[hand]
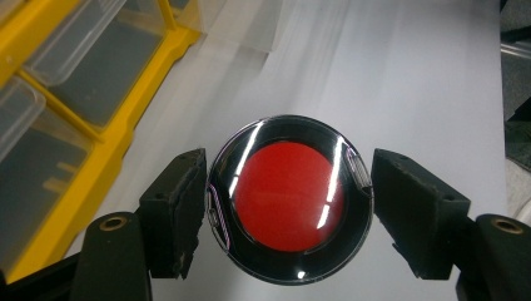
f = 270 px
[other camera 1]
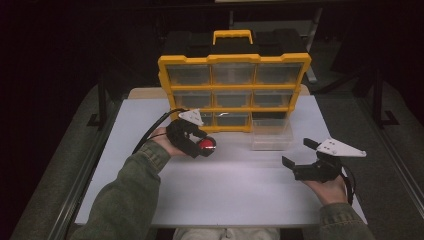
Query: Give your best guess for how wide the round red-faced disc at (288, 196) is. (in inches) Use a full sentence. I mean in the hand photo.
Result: The round red-faced disc at (288, 196) has a width of 1.3 inches.
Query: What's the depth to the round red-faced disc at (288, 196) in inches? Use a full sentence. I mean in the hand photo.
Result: The camera's distance to the round red-faced disc at (288, 196) comes out to 3.2 inches.
